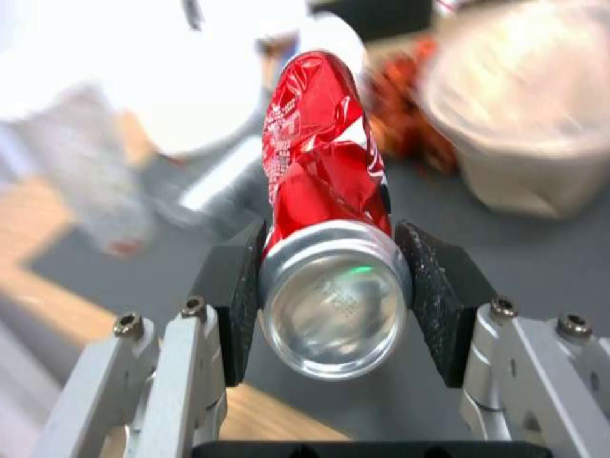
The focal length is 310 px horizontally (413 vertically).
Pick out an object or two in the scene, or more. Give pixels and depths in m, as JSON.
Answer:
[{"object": "crushed red can", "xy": [325, 172], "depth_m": 0.132}]

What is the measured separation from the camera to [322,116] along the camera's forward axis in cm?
14.5

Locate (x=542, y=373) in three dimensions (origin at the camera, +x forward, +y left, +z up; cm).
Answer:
(6.6, -5.0, -2.3)

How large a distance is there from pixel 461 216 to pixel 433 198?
3.1cm

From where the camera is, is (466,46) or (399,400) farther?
(466,46)

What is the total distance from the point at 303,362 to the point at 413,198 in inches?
8.41

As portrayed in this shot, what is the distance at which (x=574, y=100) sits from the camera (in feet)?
0.767

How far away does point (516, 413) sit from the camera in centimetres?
7.4

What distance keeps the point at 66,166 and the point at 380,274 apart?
0.299m

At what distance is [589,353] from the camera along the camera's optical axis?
0.073 metres

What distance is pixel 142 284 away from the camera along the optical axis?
1.037 ft

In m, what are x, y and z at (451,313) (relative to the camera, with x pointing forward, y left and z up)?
(0.092, -0.043, -0.019)

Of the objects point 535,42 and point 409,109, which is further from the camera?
point 409,109

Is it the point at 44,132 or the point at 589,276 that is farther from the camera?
the point at 44,132

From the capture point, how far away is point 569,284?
0.669 ft

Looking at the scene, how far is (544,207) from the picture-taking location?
24.2cm

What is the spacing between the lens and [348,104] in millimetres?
145

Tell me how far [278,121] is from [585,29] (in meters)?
0.272
